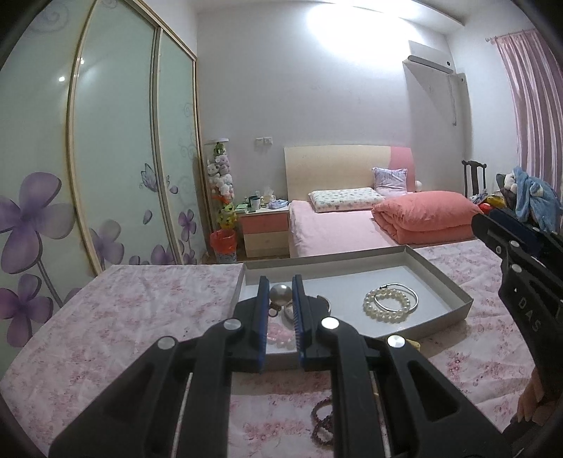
> Of the two, the large pearl at pixel (280, 295) and the pink flowered cloth at pixel (141, 310), which is closest to the camera?
the large pearl
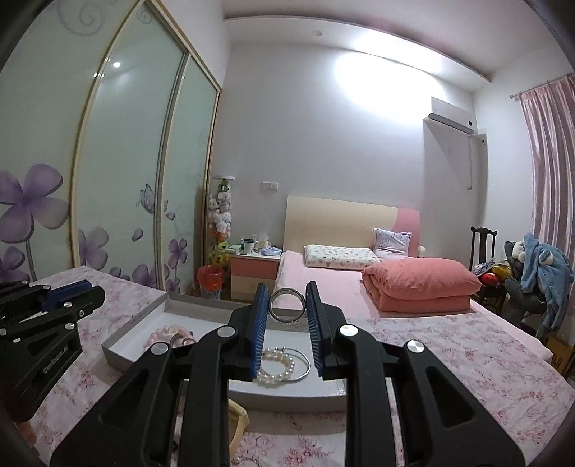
> Of the two, the point at (229, 241) and the point at (201, 110), which is closest to the camera?
the point at (201, 110)
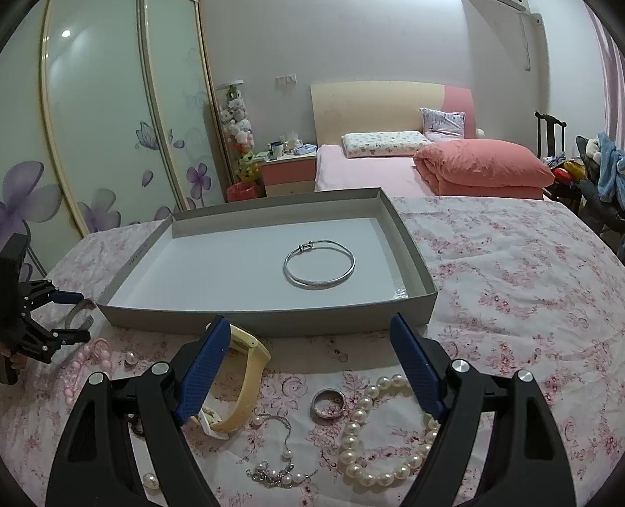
> Of the two, the point at (416, 96) and the tray at pixel (271, 322), which is closest to the camera?
the tray at pixel (271, 322)
